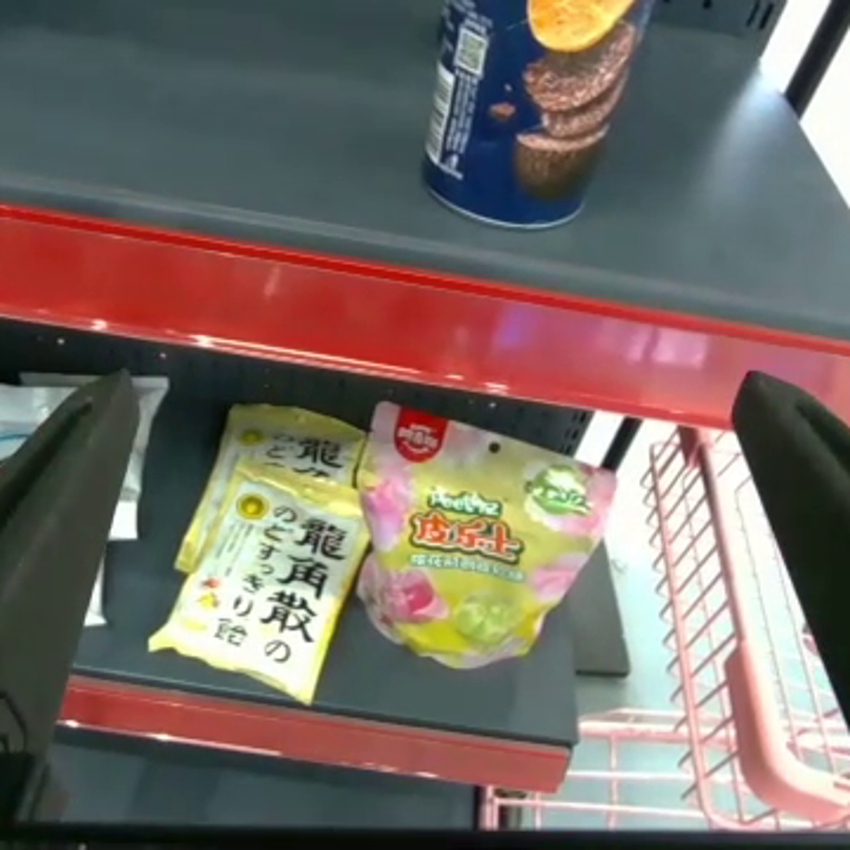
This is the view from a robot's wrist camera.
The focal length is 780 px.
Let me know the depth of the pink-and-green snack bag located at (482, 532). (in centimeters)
Depth: 53.6 cm.
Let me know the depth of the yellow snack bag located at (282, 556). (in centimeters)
Depth: 63.2 cm.
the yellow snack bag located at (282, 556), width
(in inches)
I'd estimate 4.7 in.
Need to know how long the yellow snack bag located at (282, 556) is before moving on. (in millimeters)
Maybe 175 mm.
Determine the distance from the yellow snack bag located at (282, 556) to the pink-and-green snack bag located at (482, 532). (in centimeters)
I get 18.0 cm.
